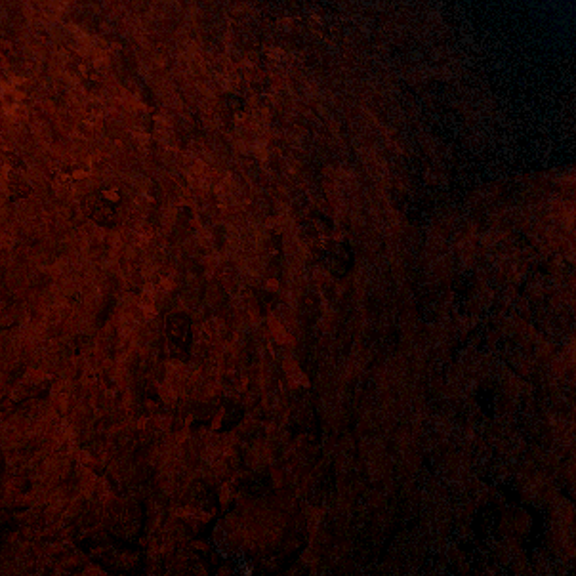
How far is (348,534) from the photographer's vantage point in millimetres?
2285

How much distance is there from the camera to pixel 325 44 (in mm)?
3199

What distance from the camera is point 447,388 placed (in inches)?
106

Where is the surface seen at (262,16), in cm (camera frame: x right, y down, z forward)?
(-15, -133, 299)

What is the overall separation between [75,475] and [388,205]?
6.40ft

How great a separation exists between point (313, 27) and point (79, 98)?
5.00ft

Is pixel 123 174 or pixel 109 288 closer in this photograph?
pixel 109 288

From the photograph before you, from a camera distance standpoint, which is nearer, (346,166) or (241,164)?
(241,164)

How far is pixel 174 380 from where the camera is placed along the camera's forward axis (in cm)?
199

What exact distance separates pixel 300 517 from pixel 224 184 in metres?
1.28

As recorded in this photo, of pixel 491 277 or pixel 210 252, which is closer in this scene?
pixel 210 252

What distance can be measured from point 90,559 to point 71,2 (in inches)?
78.3

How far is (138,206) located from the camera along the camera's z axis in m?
2.16

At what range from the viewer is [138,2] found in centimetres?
248

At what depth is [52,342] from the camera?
1711 mm

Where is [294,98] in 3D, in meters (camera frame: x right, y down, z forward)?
(0.01, -0.89, 2.91)

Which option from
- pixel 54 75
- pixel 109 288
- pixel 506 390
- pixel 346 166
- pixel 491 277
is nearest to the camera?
pixel 109 288

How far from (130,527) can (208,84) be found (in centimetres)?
182

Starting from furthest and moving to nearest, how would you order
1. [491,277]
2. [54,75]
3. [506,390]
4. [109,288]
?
[491,277], [506,390], [54,75], [109,288]

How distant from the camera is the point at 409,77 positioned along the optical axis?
367 centimetres

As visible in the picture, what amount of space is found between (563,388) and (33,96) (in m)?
2.14

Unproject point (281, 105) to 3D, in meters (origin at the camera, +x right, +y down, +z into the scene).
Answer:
(-0.05, -0.84, 2.85)

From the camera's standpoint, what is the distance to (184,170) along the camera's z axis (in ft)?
7.73
